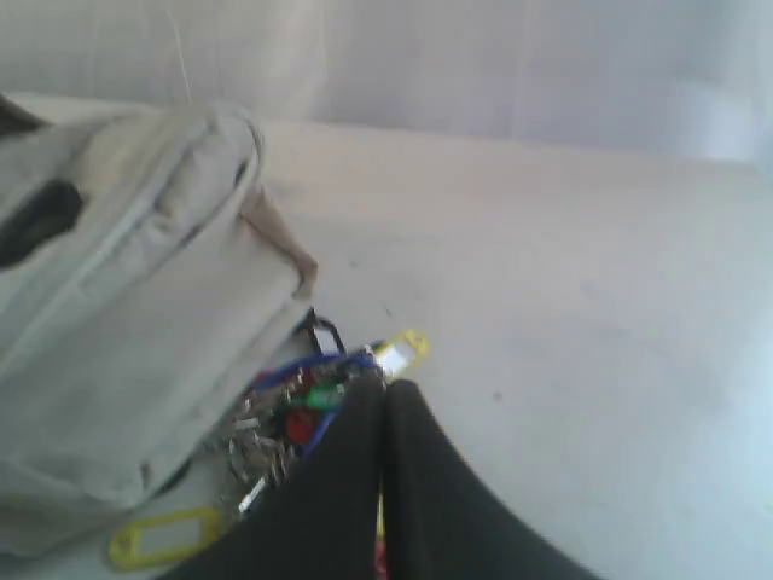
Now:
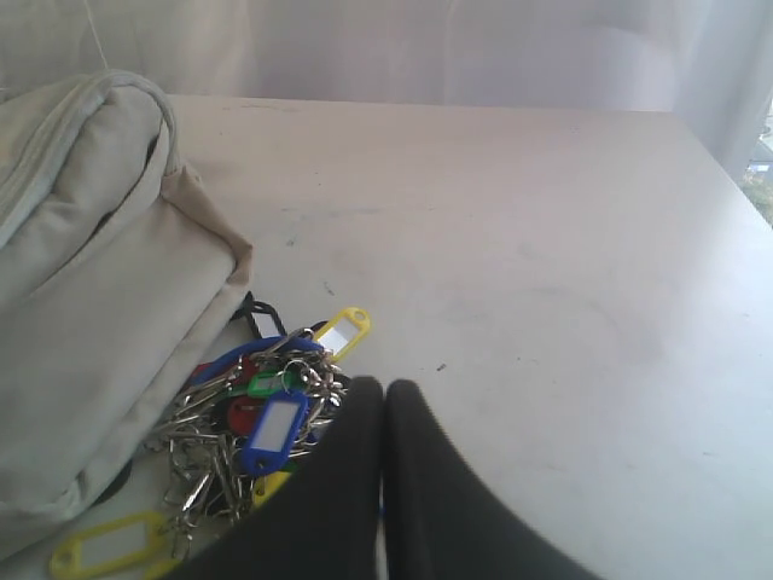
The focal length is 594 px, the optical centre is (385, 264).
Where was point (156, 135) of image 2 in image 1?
[246, 160]
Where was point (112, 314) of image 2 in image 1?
[188, 319]
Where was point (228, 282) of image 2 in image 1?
[293, 296]
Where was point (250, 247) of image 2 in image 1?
[316, 265]
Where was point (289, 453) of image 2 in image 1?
hidden
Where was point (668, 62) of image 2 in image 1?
[745, 113]
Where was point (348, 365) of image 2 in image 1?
hidden
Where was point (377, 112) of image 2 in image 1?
[444, 144]
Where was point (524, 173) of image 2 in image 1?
[587, 215]
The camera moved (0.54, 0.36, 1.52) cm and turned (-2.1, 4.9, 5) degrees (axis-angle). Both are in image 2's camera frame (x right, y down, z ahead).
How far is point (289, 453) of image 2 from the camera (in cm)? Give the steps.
Match in image 1: hidden, so can't triangulate
Depth ≈ 27.6 cm
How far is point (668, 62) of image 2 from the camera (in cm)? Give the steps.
Match in image 1: (745, 113)
Lens distortion: small
Without the rotation = (745, 113) rotated by (2.1, -4.9, -5) degrees = (668, 69)
Disparity in y = 69 − 62 = 7 px, too small to triangulate
Depth ≈ 69.1 cm
